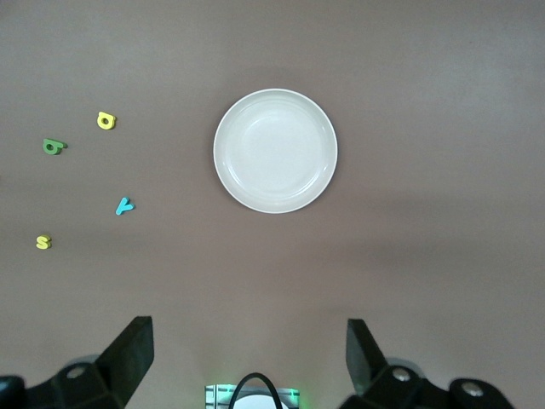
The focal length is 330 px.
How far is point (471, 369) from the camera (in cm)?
65.3
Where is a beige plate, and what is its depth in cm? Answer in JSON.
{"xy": [275, 151], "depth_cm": 54.4}
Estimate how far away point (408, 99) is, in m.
0.525
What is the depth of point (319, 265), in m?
0.601
